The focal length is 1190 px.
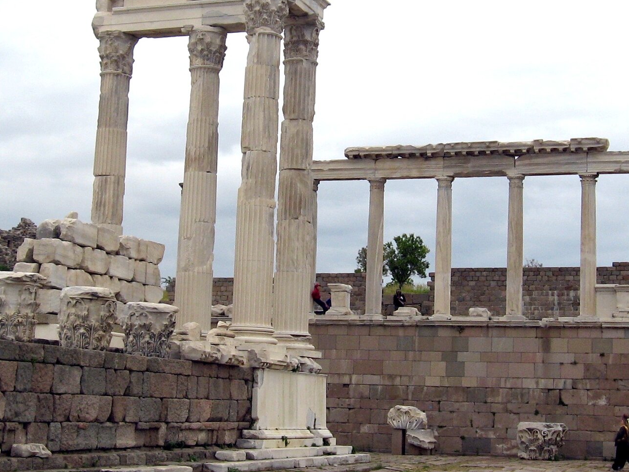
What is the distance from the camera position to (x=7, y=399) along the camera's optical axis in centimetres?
1328

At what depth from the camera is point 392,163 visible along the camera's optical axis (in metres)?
35.0

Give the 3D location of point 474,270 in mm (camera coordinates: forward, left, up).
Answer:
(40371, -5392, -1168)

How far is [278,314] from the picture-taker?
2260cm

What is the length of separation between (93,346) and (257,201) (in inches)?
251

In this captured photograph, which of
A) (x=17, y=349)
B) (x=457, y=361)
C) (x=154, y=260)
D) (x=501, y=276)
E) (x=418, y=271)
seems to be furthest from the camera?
(x=418, y=271)

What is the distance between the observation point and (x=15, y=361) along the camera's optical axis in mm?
13485

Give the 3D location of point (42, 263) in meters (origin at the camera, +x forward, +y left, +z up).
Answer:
(17.93, 4.09, -0.41)

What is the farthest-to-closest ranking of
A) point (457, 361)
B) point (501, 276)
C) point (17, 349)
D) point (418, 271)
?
point (418, 271)
point (501, 276)
point (457, 361)
point (17, 349)

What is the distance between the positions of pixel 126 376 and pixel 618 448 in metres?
12.6

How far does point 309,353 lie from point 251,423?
316 centimetres

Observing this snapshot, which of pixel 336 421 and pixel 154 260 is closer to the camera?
pixel 154 260

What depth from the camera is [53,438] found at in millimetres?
14093

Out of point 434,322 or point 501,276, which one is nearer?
point 434,322

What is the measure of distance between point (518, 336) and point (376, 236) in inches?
223

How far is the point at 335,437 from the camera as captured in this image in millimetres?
30448

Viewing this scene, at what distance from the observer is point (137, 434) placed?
634 inches

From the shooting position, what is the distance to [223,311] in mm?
33371

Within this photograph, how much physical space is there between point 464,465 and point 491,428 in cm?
712

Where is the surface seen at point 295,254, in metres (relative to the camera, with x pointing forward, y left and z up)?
(22.56, 0.37, -0.35)

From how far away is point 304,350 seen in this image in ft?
73.9

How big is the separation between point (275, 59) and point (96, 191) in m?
4.73

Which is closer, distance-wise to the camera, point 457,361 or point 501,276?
point 457,361
